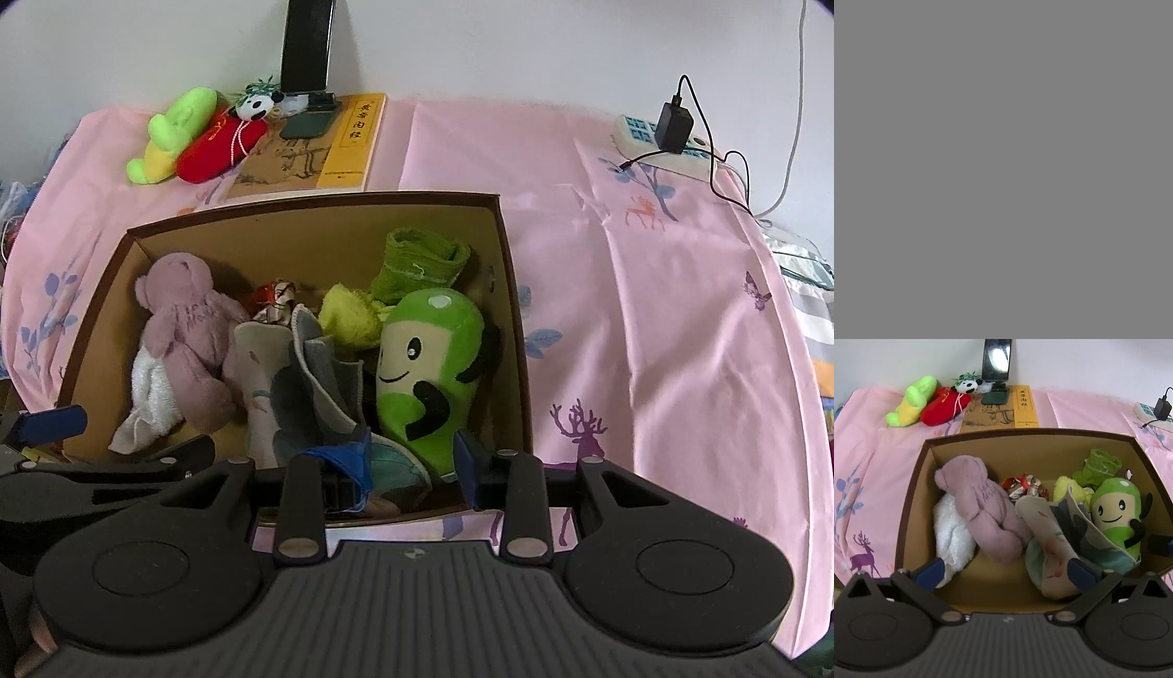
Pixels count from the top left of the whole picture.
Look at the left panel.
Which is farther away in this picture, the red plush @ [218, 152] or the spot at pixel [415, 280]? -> The red plush @ [218, 152].
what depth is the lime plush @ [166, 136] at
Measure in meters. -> 0.423 meters.
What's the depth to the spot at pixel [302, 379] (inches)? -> 9.6 inches.
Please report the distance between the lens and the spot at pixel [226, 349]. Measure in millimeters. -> 293 millimeters.
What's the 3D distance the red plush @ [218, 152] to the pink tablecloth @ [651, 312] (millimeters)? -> 596 millimeters.
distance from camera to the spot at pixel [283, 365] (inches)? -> 10.4 inches.
